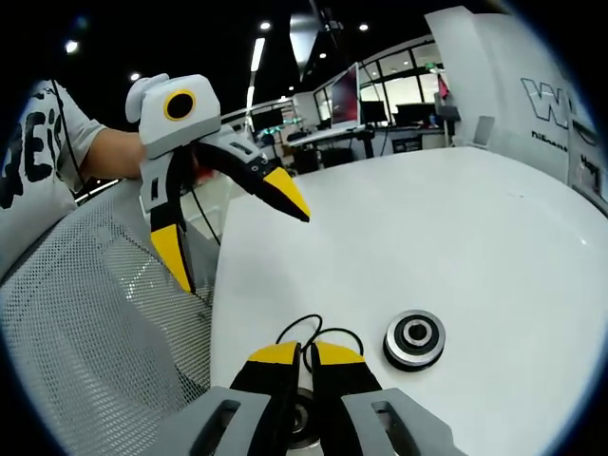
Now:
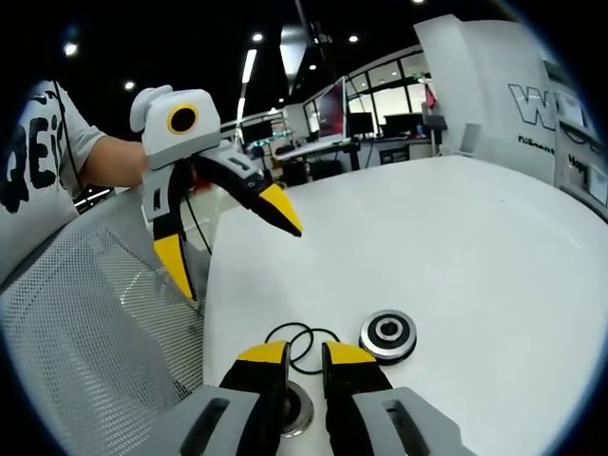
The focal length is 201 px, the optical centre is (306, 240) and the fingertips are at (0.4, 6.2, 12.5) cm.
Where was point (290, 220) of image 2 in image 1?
[296, 205]
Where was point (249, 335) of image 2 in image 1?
[258, 332]
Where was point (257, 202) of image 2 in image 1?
[262, 187]
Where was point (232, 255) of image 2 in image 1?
[240, 244]
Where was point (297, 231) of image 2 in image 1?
[305, 216]
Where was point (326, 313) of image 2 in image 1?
[344, 309]
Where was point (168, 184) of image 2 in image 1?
[166, 173]
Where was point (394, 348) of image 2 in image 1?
[422, 354]
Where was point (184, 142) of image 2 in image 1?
[182, 128]
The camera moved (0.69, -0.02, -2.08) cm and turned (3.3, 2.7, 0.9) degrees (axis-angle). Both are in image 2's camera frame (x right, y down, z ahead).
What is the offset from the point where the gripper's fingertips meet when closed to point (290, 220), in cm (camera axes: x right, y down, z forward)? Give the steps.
Match in image 1: (296, 205)
Lens distortion: small
Corrected for the turn = (296, 205) rotated by (-3.3, -2.7, -0.9) degrees = (286, 217)
Shift in x = 286 − 290 = -4 px, too small to triangulate
Depth by eye ≈ 15.8 cm
Right of the camera = (x − centre x) × depth / focal length = (290 − 306) × 15.8 / 201 = -1.3 cm
Down from the camera = (y − centre y) × depth / focal length = (220 − 240) × 15.8 / 201 = -1.6 cm
From the fingertips = (right, down, depth) − fingertips = (-1.3, -1.6, 15.8) − (0.4, 6.2, 12.5) = (-1.7, -7.8, 3.3) cm
Would the fingertips close on that exact spot? no
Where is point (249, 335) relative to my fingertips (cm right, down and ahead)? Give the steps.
Match in image 1: (258, 332)
Lens distortion: too large to triangulate
Depth by eye ≈ 16.7 cm
Right of the camera ≈ -5.3 cm
Down from the camera ≈ 8.9 cm
From the fingertips = (right, down, depth) − fingertips = (-5.3, 8.9, 16.7) − (0.4, 6.2, 12.5) = (-5.7, 2.7, 4.2) cm
Would the fingertips close on that exact spot? no
